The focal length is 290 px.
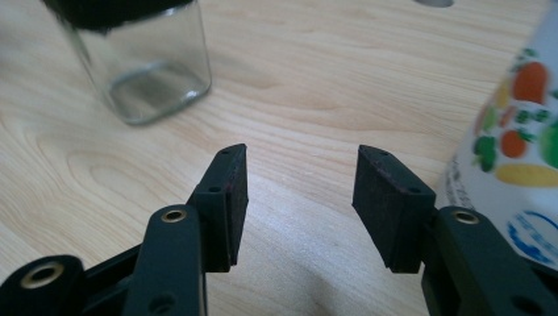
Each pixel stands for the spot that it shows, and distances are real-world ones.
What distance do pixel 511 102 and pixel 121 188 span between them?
0.185 meters

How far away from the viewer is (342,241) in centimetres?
14.1

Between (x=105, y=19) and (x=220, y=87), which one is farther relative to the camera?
(x=220, y=87)

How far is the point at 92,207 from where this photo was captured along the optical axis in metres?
0.151

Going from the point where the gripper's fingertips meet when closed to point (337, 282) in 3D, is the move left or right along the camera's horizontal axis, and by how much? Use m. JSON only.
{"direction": "right", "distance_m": 0.018}

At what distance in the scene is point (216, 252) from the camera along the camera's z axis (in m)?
0.075

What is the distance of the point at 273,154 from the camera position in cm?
17.8

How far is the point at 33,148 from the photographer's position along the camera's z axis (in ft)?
0.583

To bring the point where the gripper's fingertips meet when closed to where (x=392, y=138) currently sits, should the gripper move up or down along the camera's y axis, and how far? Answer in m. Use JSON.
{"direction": "up", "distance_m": 0.019}

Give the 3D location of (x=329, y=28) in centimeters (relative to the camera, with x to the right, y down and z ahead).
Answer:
(5.2, -13.2, 29.0)

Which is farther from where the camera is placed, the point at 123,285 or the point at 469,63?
the point at 469,63

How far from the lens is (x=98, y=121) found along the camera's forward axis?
0.195m

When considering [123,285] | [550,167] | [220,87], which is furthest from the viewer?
[220,87]

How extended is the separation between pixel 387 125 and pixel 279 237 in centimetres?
11.1

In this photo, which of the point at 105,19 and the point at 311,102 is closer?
the point at 105,19

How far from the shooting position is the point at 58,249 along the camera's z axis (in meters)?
0.136

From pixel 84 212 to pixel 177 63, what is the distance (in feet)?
0.345

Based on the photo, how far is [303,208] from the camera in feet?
0.502

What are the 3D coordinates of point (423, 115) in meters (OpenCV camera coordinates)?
(0.104, -0.031, 0.204)

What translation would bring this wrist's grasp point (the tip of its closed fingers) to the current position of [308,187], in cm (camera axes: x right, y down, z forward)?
(0.8, 1.0, 5.0)

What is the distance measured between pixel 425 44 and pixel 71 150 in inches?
12.03

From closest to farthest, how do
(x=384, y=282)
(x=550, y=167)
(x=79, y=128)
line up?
1. (x=550, y=167)
2. (x=384, y=282)
3. (x=79, y=128)

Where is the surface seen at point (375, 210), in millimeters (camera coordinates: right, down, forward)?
(30, 16, 87)

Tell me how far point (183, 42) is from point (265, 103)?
67mm

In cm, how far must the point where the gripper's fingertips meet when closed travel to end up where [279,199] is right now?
4.8

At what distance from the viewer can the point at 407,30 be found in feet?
0.952

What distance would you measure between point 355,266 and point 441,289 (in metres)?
0.072
